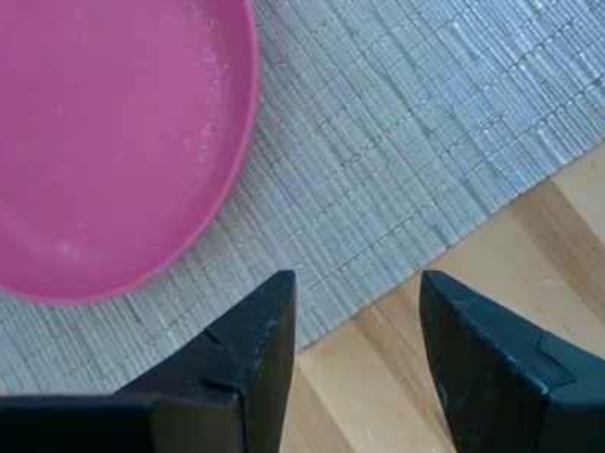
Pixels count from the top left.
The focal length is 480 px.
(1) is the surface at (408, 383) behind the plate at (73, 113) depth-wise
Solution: no
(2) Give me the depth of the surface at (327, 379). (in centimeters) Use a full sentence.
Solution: The surface at (327, 379) appears at a camera distance of 21.2 cm.
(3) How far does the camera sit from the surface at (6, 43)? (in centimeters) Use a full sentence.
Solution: The z-distance from the camera to the surface at (6, 43) is 25.3 cm.
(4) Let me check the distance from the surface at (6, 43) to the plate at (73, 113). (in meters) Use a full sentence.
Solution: Going straight from the surface at (6, 43) to the plate at (73, 113) covers 0.057 m.
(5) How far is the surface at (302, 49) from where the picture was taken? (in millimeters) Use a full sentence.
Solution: Relative to the camera, the surface at (302, 49) sits at a depth of 209 mm.
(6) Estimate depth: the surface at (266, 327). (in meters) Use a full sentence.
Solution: From the lens, the surface at (266, 327) is about 0.077 m away.
